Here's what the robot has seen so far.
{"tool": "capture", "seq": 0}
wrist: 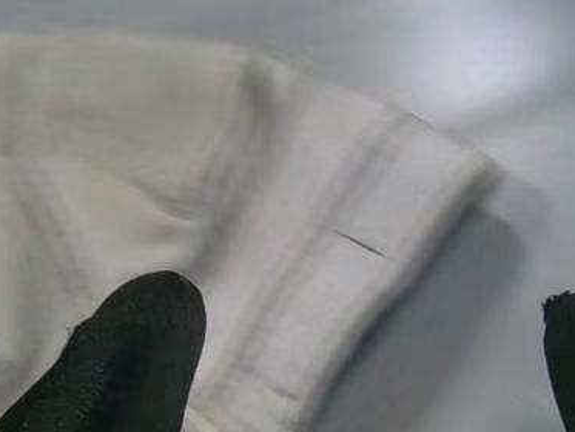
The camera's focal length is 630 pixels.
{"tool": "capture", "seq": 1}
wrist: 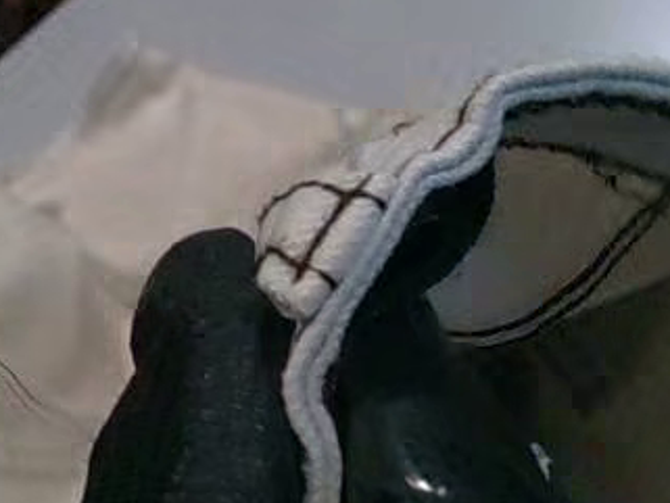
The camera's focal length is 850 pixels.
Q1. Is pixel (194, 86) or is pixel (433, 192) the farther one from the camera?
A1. Pixel (194, 86).

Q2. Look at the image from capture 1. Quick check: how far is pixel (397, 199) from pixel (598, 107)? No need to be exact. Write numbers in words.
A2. Two centimetres.

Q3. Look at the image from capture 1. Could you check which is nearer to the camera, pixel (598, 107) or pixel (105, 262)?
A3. Pixel (598, 107).

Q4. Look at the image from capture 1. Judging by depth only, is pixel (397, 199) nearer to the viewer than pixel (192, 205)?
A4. Yep.

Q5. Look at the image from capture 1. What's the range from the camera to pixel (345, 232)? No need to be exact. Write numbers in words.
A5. Seven centimetres.

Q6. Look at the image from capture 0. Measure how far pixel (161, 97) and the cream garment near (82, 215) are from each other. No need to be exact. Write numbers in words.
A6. Six centimetres.

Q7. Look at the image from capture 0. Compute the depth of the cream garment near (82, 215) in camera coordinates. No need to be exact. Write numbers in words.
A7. Twenty-two centimetres.

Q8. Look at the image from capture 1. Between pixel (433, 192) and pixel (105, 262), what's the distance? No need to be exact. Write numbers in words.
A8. Twenty-nine centimetres.

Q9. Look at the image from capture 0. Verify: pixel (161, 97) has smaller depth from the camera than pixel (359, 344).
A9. Nope.

